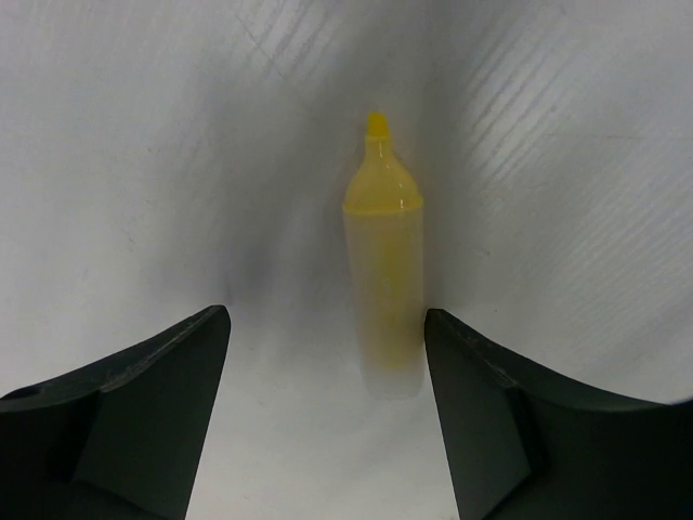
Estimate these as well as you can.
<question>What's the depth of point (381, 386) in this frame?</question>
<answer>17.2 cm</answer>
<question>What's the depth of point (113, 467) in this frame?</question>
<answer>7.6 cm</answer>
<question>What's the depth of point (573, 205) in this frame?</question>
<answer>12.9 cm</answer>
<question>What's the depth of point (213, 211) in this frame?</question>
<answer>13.7 cm</answer>
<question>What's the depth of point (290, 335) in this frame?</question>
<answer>16.2 cm</answer>
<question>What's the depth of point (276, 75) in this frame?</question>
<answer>11.5 cm</answer>
